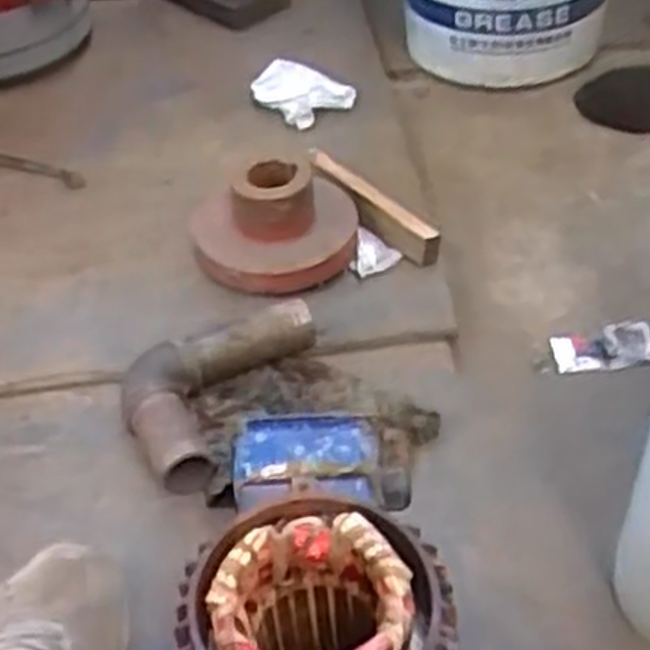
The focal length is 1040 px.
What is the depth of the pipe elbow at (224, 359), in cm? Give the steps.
Edges: (298, 298), (158, 480)
Physical size ≈ 20.3 cm
Size in pixels = sqrt((298 - 158)^2 + (480 - 298)^2) = 230 px
Distance from the camera = focal length * physical size / size in pixels = 1040 * 20.3 / 230 = 91.8 cm
